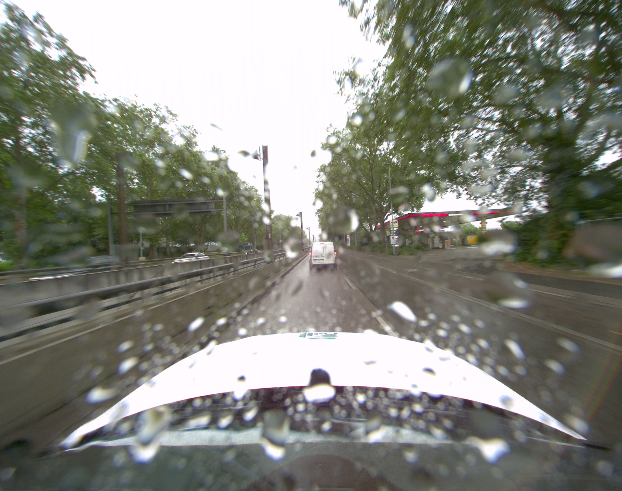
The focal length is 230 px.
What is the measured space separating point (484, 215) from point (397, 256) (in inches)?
987

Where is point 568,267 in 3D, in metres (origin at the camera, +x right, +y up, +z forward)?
(10.43, -0.97, 9.61)

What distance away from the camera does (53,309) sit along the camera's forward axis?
28.9 ft

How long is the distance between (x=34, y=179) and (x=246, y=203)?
85.4ft

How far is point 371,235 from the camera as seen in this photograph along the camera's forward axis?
45.0 meters

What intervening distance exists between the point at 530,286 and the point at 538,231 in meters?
9.98

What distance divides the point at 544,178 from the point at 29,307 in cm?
2837

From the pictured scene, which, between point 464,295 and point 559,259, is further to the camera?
point 559,259

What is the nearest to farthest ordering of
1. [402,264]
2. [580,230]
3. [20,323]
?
[20,323] → [580,230] → [402,264]

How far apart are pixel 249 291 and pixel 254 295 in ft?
1.72

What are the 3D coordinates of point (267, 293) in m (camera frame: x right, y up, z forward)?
(-1.59, -1.62, 7.78)

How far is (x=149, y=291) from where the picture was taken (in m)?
13.8

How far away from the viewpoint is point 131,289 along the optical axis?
12452 millimetres

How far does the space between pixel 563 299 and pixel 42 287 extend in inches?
636

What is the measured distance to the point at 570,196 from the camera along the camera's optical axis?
30.4 ft

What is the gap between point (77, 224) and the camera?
4001 cm

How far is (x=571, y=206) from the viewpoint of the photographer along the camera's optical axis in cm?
974

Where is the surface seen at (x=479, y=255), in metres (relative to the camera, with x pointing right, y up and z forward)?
(14.12, -0.97, 20.03)

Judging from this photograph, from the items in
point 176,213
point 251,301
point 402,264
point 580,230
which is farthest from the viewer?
point 176,213

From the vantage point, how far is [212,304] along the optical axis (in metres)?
5.06

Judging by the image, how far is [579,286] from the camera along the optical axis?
6.70 metres

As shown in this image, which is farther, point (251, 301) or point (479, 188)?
point (479, 188)
